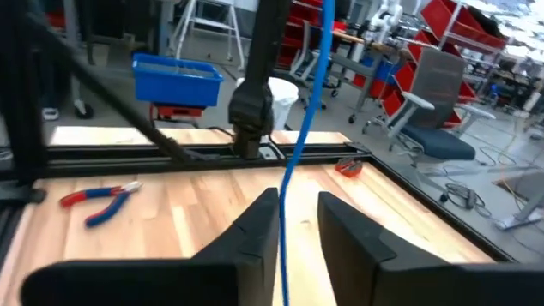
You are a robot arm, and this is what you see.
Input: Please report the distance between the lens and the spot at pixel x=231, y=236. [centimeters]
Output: About 6.7 centimeters.
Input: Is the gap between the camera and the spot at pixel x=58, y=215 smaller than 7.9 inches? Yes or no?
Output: No
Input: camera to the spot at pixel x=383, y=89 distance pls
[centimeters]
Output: The spot at pixel x=383, y=89 sits about 322.5 centimeters away.
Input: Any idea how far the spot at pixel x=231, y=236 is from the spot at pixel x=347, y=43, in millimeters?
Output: roughly 4166 millimeters
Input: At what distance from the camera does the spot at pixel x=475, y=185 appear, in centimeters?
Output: Its depth is about 270.6 centimeters.
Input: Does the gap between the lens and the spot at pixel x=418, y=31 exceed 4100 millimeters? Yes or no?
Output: No
